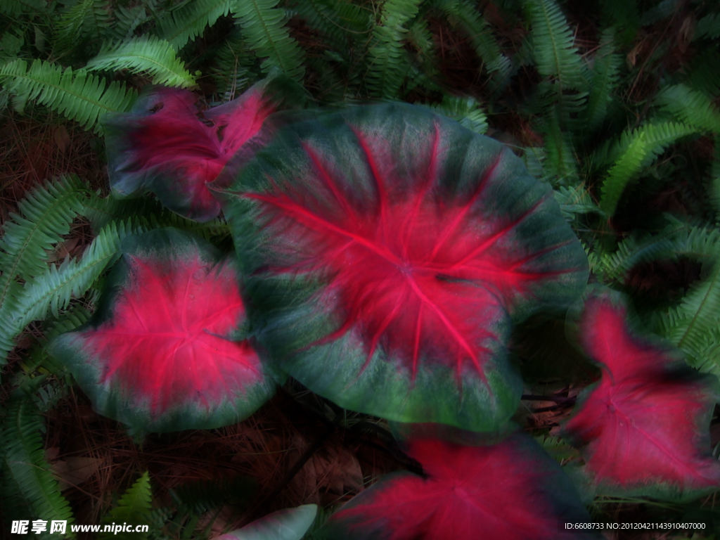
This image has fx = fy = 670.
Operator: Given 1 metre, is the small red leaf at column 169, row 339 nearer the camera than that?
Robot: yes
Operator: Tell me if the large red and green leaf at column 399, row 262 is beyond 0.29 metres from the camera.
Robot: yes
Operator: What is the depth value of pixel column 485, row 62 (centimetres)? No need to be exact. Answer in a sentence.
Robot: The distance between the lens and pixel column 485, row 62 is 88 centimetres.
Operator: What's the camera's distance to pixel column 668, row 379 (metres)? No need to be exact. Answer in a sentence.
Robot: The estimated depth of pixel column 668, row 379 from the camera is 0.62 metres.
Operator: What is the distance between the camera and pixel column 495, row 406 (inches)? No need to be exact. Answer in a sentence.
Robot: The depth of pixel column 495, row 406 is 21 inches.
